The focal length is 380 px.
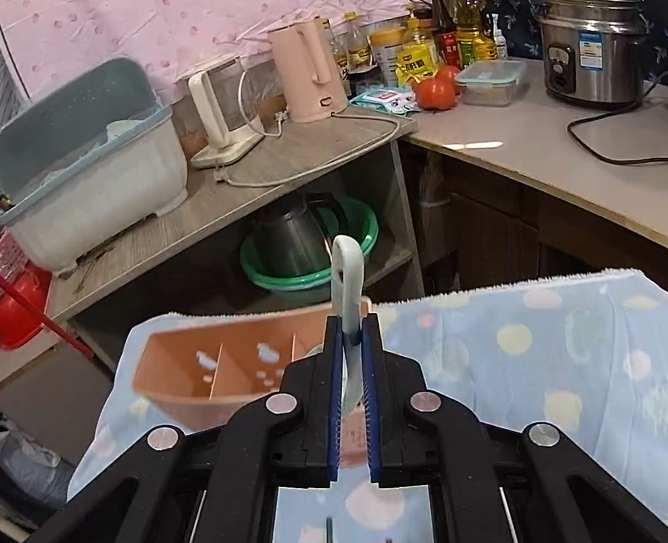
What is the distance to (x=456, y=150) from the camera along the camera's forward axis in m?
0.631

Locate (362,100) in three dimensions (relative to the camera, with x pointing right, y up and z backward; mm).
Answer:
(65, 409, -855)

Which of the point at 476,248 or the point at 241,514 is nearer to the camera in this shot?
the point at 241,514

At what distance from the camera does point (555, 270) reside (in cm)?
74.0

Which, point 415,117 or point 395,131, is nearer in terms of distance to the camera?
point 395,131

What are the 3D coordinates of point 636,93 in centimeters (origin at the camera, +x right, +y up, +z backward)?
(64.1, 36.2, -55.5)

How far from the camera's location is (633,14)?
1.466 ft

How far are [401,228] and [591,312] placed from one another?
0.630 metres

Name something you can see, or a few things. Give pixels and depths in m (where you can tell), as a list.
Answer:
- blue spotted cloth [596,375]: 0.273 m
- white spoon [347,277]
- pink plastic basket [201,375]: 0.323 m

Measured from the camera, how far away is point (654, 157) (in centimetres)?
45.0

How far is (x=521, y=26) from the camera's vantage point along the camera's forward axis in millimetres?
920

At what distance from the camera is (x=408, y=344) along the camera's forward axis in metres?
0.380

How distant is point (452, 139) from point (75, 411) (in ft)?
3.260

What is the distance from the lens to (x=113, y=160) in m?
0.561

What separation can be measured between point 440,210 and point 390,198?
0.161 metres

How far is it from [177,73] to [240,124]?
20.8cm

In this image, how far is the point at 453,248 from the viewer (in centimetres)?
105.5

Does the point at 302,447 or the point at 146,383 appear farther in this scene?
the point at 146,383
